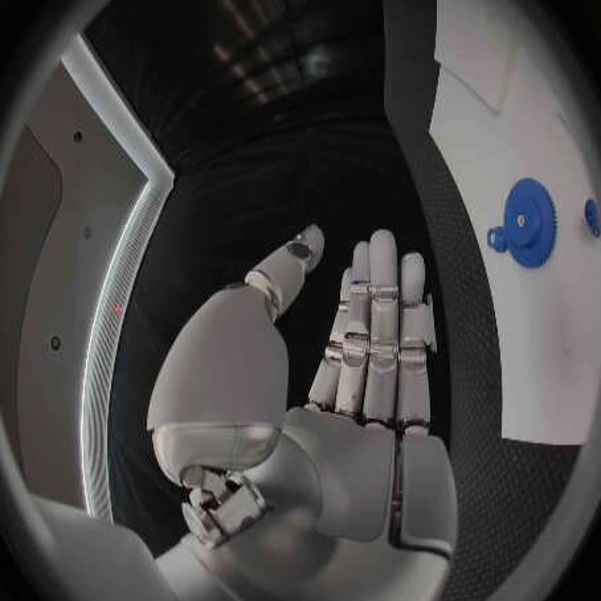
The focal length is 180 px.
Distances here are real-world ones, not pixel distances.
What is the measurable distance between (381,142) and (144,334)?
1.705 metres

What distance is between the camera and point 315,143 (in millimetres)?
896

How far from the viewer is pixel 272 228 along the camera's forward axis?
0.802m

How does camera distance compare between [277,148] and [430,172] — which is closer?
[430,172]

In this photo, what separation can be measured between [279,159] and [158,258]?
101.3 centimetres

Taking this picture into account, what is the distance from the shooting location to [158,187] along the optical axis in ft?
3.765

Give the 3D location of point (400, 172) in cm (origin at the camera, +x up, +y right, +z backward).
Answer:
(49.4, 47.9, -69.9)

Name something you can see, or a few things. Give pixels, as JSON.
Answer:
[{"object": "gear", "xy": [523, 223]}]

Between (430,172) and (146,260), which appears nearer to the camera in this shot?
(430,172)

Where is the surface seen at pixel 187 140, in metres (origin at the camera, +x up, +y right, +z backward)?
(1.035, -0.903, -1.048)

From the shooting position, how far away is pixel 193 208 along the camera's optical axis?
3.465ft

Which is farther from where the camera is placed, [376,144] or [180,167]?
[180,167]

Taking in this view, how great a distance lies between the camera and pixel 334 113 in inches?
35.05

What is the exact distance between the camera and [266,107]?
0.899 meters

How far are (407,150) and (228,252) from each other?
80.9 centimetres

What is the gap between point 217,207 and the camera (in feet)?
3.186

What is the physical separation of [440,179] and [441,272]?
0.436 ft

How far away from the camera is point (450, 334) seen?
0.226m
